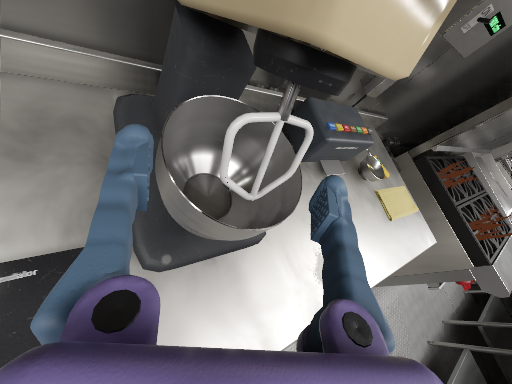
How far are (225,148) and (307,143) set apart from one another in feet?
0.35

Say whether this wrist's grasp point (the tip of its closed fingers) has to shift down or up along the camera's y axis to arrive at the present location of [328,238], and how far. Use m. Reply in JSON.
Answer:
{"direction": "down", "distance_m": 0.036}

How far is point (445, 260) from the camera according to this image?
114.3 centimetres

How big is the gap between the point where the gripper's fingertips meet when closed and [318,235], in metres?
0.06

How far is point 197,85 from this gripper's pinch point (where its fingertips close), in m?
0.24

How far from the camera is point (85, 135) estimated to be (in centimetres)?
37.7

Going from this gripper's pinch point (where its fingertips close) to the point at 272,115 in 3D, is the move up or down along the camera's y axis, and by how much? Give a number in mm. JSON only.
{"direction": "up", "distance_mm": 60}

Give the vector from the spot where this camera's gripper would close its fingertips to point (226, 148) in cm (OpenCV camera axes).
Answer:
(-1.9, -2.8, 6.9)

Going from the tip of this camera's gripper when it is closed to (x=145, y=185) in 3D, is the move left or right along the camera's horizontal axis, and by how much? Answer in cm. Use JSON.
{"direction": "left", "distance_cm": 3.8}

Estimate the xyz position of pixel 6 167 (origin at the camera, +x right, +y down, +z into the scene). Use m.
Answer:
(-0.354, -0.035, 0.307)

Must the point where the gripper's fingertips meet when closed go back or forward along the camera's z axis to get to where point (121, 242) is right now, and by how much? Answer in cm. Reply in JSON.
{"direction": "back", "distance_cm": 7.0}

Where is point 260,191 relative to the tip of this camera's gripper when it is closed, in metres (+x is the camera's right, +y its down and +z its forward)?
(0.015, 0.012, 0.142)

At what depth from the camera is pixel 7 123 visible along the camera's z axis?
32.8cm

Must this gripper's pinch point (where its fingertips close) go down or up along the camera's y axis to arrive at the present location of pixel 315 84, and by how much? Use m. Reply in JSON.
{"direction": "up", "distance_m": 0.068}

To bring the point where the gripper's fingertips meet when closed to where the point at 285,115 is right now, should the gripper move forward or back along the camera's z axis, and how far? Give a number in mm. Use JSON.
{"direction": "forward", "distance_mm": 76}

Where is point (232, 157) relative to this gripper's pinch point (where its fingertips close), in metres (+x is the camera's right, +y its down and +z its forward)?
(-0.036, -0.053, 0.279)

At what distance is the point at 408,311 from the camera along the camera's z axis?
2.04 metres

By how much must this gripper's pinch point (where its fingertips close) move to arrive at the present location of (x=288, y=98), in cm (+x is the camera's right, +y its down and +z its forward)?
(4.0, -7.5, 6.8)

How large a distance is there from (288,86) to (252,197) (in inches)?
5.16

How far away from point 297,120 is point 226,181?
0.324ft
